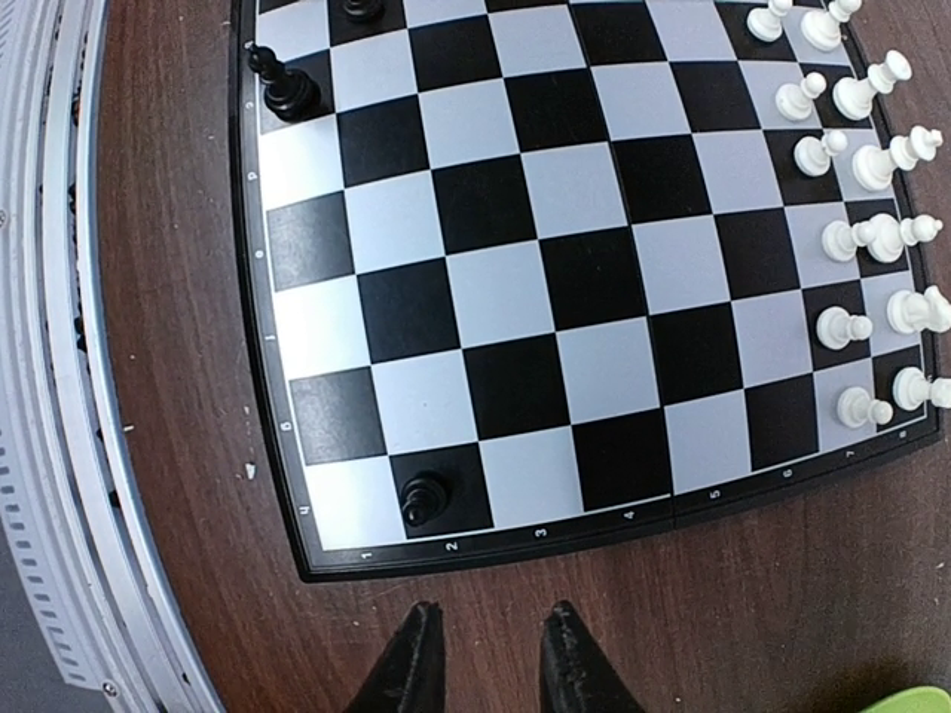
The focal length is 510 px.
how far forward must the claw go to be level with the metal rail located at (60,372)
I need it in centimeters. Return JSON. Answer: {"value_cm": 10.9}
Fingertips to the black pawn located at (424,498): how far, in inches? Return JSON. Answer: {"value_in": 2.9}
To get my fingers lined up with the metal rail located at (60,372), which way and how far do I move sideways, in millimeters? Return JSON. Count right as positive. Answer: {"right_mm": -215}
